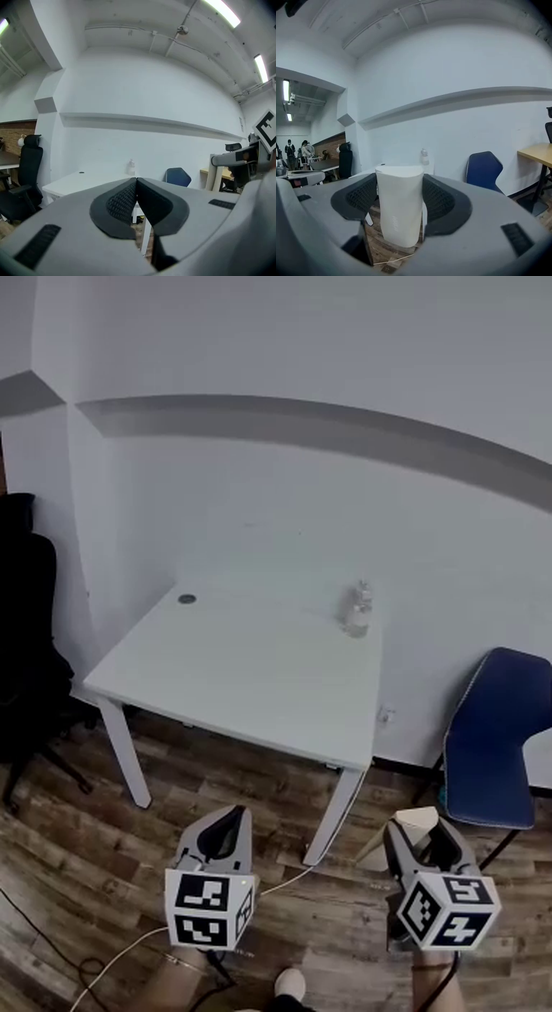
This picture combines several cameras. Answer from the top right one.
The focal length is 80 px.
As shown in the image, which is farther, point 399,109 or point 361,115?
point 361,115

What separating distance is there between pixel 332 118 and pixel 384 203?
8.401 feet

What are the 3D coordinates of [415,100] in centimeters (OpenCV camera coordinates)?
(2.8, -39.6, 82.0)

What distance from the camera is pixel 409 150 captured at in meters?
1.032

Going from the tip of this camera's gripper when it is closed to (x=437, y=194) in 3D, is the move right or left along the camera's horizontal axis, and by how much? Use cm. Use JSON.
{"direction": "right", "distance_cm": 4.8}

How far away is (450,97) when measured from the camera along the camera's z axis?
811 millimetres

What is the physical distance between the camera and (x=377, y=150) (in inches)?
46.33

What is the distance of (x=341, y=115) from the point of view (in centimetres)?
98.6

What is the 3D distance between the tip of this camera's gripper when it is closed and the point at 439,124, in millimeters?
890

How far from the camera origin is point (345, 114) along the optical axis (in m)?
0.950

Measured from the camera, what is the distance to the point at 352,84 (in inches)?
39.70

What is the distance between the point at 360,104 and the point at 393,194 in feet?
4.638

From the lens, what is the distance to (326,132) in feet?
5.374

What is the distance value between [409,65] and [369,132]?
1.151 metres

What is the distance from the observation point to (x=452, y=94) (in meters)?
0.751

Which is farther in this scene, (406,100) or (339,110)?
(339,110)

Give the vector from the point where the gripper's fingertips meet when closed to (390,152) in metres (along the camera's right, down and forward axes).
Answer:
(-0.305, 0.156, 1.009)

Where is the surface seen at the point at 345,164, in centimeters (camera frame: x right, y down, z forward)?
(-105.6, 43.0, 98.2)

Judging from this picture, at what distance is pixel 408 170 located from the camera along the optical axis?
0.096 m

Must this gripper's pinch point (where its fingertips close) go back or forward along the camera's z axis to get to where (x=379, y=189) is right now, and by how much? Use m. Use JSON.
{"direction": "back", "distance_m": 0.020}

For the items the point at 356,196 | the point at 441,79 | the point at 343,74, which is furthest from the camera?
the point at 343,74

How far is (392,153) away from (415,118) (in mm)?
564

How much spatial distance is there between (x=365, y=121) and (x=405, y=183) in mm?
1316

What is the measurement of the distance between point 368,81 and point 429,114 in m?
1.082

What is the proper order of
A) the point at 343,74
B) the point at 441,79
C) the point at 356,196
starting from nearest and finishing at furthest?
the point at 356,196 < the point at 441,79 < the point at 343,74

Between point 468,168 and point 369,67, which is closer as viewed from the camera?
point 468,168

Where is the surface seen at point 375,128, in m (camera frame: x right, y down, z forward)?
(-0.607, -0.148, 1.168)
